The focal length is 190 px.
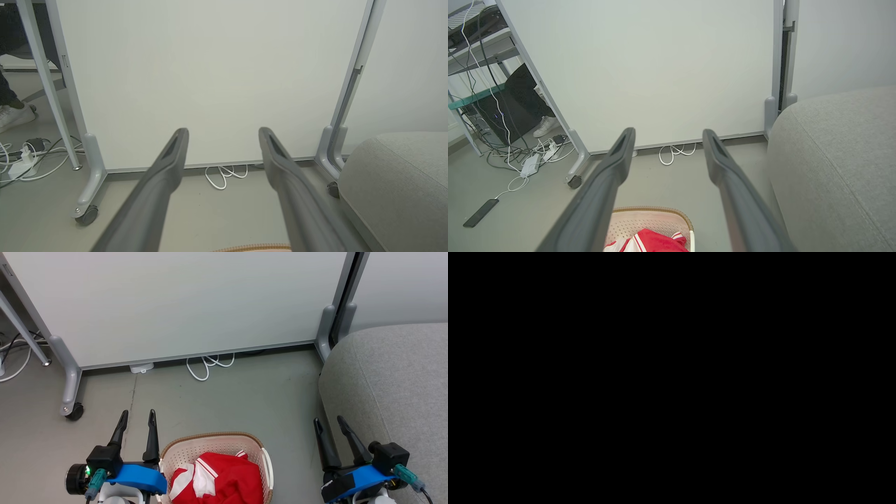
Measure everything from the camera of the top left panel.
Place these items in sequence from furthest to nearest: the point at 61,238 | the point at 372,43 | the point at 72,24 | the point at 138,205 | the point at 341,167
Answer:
the point at 341,167 > the point at 372,43 > the point at 61,238 > the point at 72,24 > the point at 138,205

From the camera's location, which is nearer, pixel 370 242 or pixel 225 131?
pixel 370 242

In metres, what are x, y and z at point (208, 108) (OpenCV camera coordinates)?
(-0.056, -0.066, 0.703)

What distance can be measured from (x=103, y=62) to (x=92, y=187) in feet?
1.459

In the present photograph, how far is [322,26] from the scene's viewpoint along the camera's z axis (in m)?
0.621

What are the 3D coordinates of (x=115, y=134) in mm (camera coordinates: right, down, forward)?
(-396, 29, 700)

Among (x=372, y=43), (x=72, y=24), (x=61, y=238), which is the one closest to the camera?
(x=72, y=24)

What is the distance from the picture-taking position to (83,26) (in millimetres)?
531

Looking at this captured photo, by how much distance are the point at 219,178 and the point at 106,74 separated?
23.38 inches

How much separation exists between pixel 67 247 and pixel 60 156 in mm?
556

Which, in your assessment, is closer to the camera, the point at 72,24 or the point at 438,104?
the point at 72,24

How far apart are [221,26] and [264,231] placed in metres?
0.688

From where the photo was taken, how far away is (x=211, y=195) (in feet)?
2.518

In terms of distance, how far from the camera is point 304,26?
24.10 inches

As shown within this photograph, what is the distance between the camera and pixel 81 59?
0.571 metres

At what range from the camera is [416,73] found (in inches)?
29.48

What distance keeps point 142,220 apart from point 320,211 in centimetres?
5.7

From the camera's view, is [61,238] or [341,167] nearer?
[61,238]

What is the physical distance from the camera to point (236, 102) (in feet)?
2.319

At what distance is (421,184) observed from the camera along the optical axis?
1.303ft

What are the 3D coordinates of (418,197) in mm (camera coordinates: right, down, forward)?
(434, 160, 393)

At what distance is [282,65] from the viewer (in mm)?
664

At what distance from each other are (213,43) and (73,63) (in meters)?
0.439
